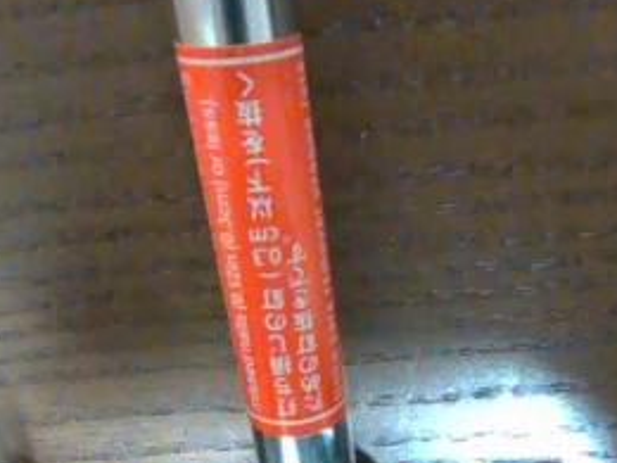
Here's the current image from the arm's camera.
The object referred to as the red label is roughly 4 cm long.
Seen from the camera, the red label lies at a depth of 6 cm.
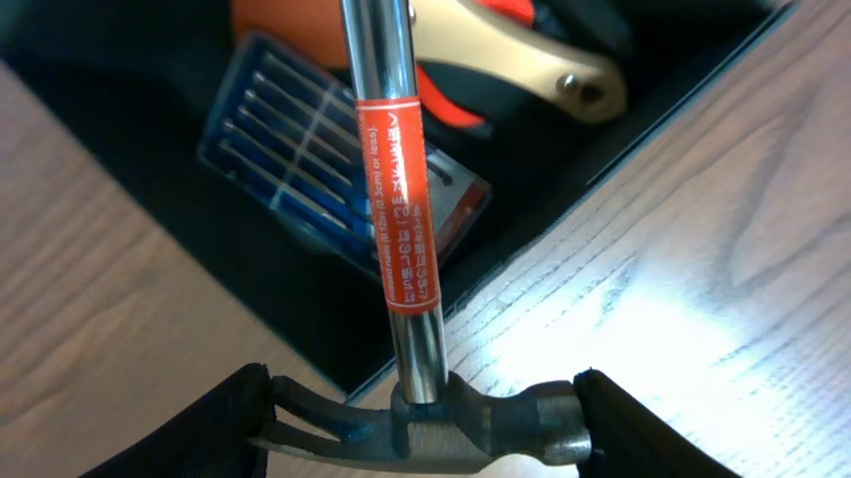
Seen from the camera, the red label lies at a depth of 7 cm.
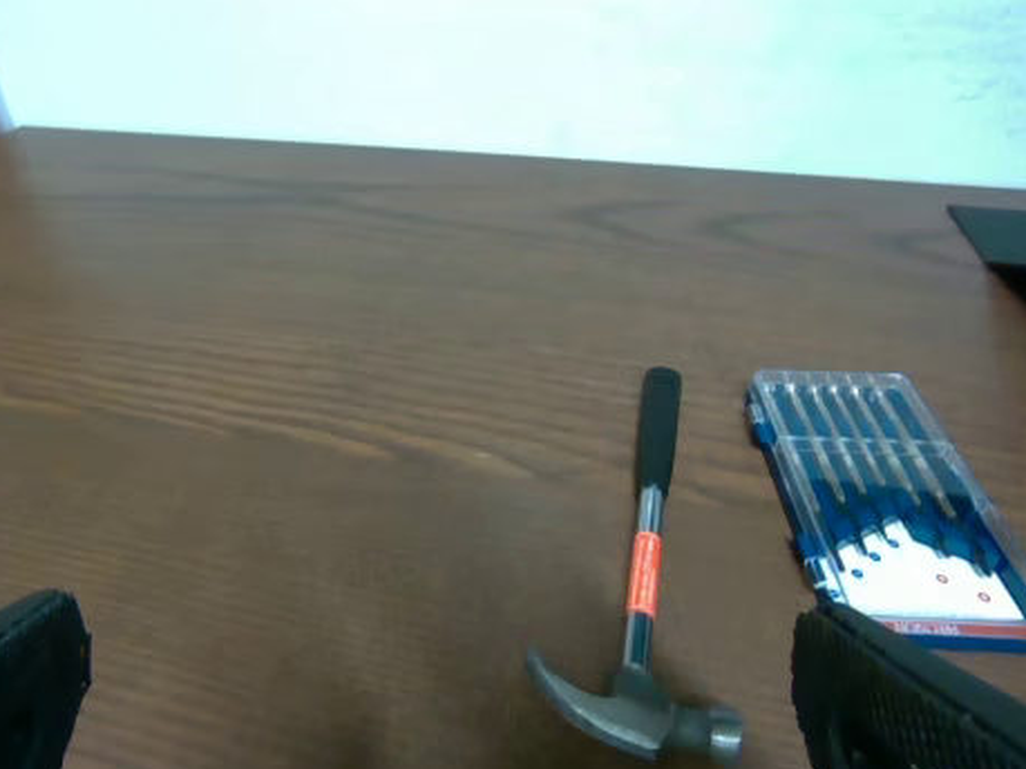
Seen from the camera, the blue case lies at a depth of 26 cm.
